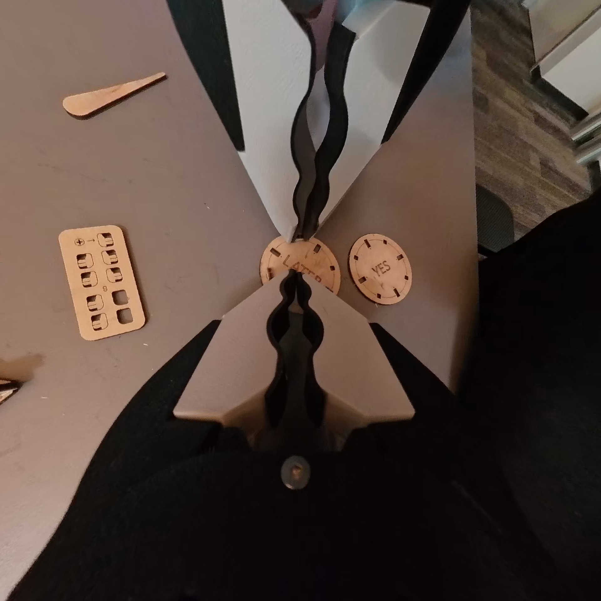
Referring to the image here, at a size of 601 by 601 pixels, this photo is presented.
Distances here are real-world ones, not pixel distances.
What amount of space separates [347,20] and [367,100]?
2.3cm

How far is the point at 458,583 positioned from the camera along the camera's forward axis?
1.49 inches

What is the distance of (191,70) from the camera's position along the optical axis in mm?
163

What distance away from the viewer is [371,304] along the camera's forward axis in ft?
0.564

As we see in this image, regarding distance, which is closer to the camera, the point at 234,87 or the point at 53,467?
the point at 234,87

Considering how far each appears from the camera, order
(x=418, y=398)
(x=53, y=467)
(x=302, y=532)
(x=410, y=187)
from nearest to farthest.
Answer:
(x=302, y=532) → (x=418, y=398) → (x=53, y=467) → (x=410, y=187)

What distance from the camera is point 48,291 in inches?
4.43

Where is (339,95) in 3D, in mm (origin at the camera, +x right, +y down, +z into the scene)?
(14, -76, 93)

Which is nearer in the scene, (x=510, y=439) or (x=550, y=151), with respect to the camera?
(x=510, y=439)

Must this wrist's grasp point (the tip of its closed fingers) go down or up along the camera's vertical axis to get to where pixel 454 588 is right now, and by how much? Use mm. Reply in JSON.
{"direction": "down", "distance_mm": 57}

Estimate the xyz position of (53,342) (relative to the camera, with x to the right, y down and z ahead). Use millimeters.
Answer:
(-107, 18, 109)

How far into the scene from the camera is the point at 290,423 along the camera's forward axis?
136 mm

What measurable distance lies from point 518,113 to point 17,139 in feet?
9.165

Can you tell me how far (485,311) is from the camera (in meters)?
0.206

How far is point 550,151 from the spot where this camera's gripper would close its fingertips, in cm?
283.6

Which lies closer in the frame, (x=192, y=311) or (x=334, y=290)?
(x=192, y=311)

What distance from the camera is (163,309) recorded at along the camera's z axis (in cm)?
12.7

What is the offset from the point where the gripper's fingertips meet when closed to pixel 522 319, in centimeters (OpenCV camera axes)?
(14.8, 2.7, 1.5)

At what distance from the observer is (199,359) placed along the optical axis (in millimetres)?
80

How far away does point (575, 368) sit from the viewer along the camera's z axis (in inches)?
5.33

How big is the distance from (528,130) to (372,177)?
2607 mm

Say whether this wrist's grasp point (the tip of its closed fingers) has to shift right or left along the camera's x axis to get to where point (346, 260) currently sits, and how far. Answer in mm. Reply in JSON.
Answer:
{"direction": "right", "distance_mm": 31}

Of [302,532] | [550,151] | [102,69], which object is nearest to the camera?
[302,532]

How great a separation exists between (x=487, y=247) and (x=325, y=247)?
0.284 meters

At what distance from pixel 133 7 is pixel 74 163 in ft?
0.392

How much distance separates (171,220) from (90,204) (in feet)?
0.119

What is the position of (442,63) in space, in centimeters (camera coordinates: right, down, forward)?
(15.5, -25.9, 27.5)
